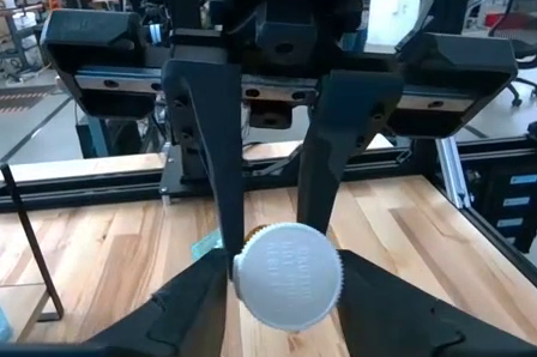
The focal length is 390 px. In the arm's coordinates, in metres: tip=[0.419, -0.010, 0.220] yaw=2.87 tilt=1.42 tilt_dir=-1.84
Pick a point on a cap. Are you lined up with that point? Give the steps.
Cap: at (288, 265)
Spot straight below the gripper: below the image
Offset right in the image ≈ 0.000 m
Offset up in the image ≈ -0.010 m (measured in the arm's xy plane; from this camera angle, the point appears above the landing spot)
Image right, in the arm's axes = (cos(yaw), sin(yaw)) = (cos(2.87), sin(2.87)) = (-0.963, 0.268)
Image up, in the arm's axes = (-sin(yaw), cos(yaw)) = (-0.268, -0.963)
Move = offset right × image right + offset up × image up = 0.000 × (-0.963, 0.268) + (-0.010) × (-0.268, -0.963) = (0.003, 0.010) m
Goal = tip + move = (0.419, -0.010) + (0.003, 0.010) = (0.422, 0.000) m
Length of the move = √(0.003² + 0.010²) = 0.010 m
Lined up (within 0.02 m)? 0.010 < 0.02, so yes
